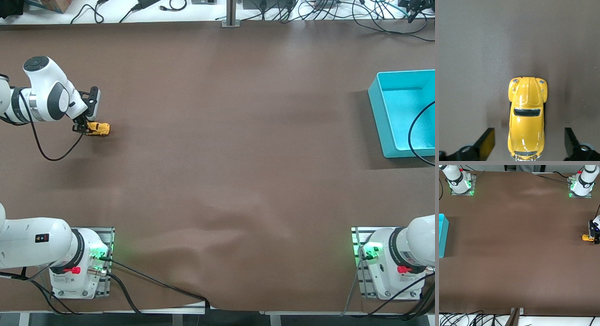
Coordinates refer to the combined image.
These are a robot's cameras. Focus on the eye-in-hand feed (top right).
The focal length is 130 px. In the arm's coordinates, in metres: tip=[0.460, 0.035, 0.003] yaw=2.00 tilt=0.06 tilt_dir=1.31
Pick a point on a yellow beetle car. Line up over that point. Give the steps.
Yellow beetle car: pixel (527, 115)
Spot straight below the gripper: (529, 131)
Error right in the picture ≈ -0.001 m
Error up in the picture ≈ 0.028 m
Picture right, in the arm's axes = (cos(yaw), sin(yaw)) = (cos(2.00), sin(2.00)) = (-0.416, 0.909)
Picture up, in the arm's axes = (-sin(yaw), cos(yaw)) = (-0.909, -0.416)
Move = error right · picture right + error up · picture up = -0.001 · (-0.416, 0.909) + 0.028 · (-0.909, -0.416) = (-0.025, -0.013) m
Target = tip + move = (0.460, 0.035) + (-0.025, -0.013) = (0.435, 0.022) m
Length of the move = √((-0.025)² + (-0.013)²) = 0.028 m
Already lined up (within 0.02 m)? 0.028 ≥ 0.02, so no
